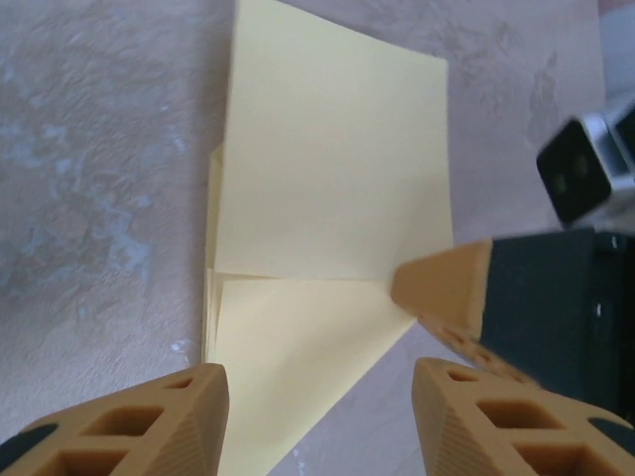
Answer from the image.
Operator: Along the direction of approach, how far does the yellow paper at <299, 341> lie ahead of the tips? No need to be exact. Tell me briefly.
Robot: 5 cm forward.
